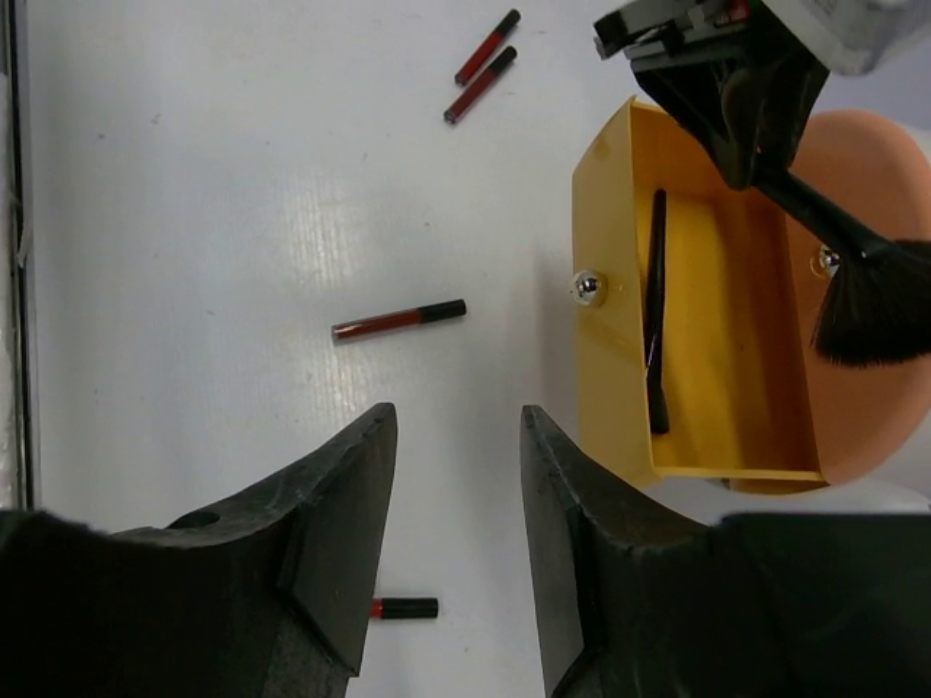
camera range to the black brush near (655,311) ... 14.7 in
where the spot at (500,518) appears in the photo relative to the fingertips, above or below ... Below
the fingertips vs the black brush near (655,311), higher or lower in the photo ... Lower
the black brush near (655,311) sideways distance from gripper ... Right by 4.8 in
